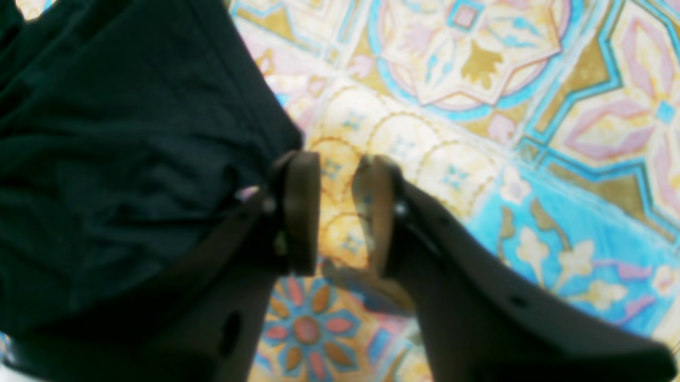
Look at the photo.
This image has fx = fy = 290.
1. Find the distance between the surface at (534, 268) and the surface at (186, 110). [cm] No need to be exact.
19cm
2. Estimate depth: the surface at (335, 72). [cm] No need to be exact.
15cm
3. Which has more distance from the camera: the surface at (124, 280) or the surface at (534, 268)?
the surface at (124, 280)
